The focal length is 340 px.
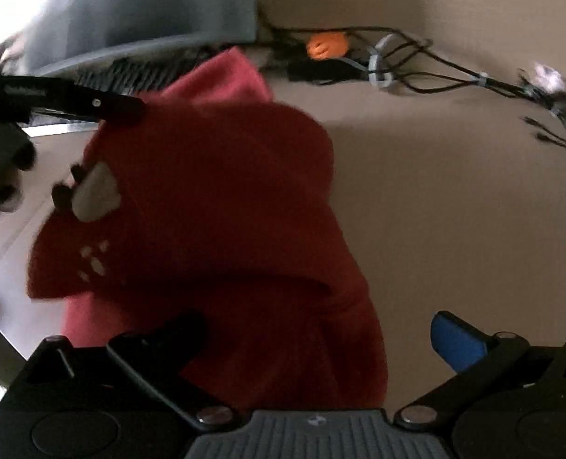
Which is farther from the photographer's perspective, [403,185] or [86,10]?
[86,10]

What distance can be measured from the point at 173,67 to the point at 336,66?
9.38 inches

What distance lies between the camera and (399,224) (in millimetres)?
274

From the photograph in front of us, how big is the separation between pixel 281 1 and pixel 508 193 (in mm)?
421

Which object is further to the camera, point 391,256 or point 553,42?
point 553,42

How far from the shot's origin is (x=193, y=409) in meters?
0.06

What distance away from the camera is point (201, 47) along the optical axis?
1.574 ft

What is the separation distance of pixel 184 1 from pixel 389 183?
37.0cm

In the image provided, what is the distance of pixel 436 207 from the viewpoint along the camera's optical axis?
28.0 centimetres

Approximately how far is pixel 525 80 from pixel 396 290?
1.233 feet

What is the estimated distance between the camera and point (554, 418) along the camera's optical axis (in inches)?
1.62

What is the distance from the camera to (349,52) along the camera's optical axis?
0.44 meters

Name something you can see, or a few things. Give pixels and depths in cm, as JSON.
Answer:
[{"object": "table", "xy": [475, 197], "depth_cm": 28.1}, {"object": "orange pumpkin toy", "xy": [325, 46], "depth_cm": 43.5}]

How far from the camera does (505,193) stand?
0.28 meters

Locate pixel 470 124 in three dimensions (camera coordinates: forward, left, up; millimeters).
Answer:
(353, -216, 124)

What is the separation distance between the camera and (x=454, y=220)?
26.8cm

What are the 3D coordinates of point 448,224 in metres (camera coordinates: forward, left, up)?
(0.267, -0.136, 0.004)
